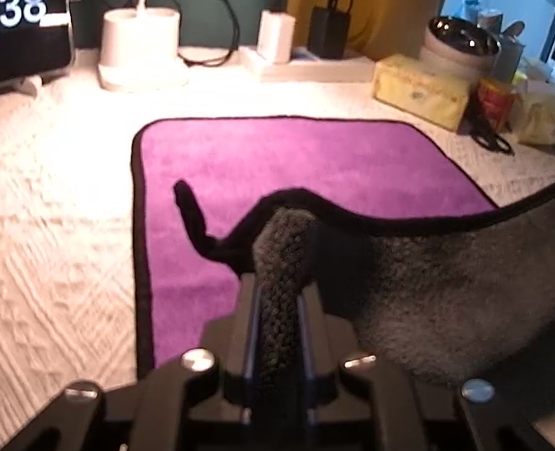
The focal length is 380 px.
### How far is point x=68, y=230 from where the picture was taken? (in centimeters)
21.0 centimeters.

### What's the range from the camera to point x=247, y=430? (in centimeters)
6.8 centimeters.

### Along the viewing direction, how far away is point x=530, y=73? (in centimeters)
52.1 centimeters.

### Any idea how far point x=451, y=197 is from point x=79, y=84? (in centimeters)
39.4 centimeters.

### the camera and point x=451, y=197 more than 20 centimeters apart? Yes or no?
Yes.

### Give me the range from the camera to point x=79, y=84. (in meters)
0.358 meters.

